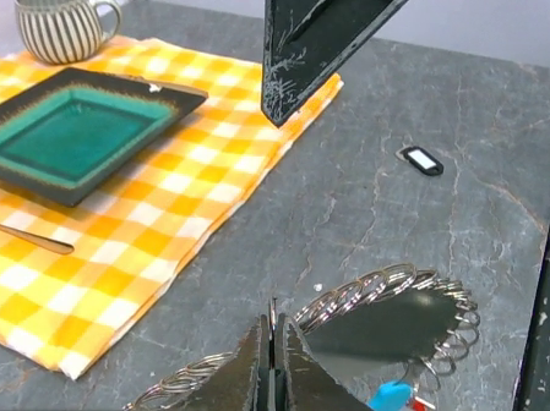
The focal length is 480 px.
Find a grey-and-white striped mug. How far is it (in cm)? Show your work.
Location: (61, 33)
Edge pixels: (18, 25), (119, 25)
Span in pixels = 119 - 18 = 101 px
Actual span ≈ 12.5 cm
Distance = focal length × actual span / span in pixels = 480 × 12.5 / 101 = 59.4 cm
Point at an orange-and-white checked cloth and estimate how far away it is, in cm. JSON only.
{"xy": [56, 308], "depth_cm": 35.3}
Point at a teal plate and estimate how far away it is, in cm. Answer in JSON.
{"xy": [59, 137], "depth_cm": 49.9}
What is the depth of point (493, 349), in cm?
32.7
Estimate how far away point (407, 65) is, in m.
0.615
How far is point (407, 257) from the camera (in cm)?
38.7
